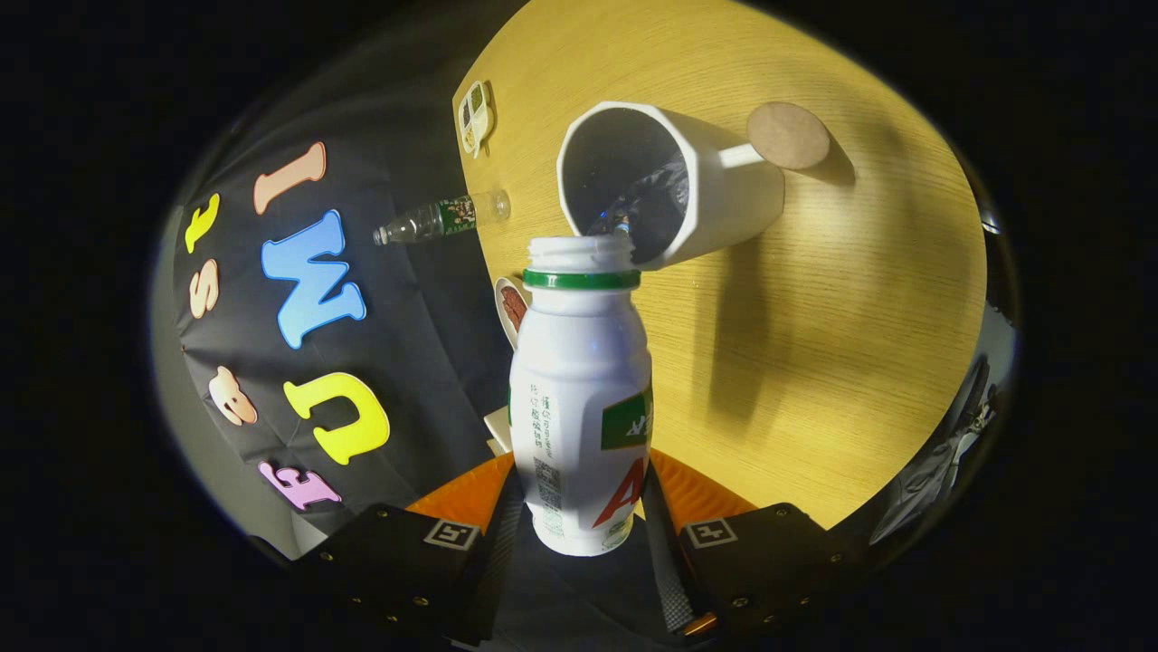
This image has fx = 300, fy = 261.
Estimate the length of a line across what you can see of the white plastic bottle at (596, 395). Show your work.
Actual size ≈ 4.7 cm
Edge pixels: (510, 395), (651, 395)
Apparent size = 651 − 510 = 141 px
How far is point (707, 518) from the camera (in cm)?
7.5
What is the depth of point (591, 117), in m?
0.091
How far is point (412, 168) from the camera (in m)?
0.586
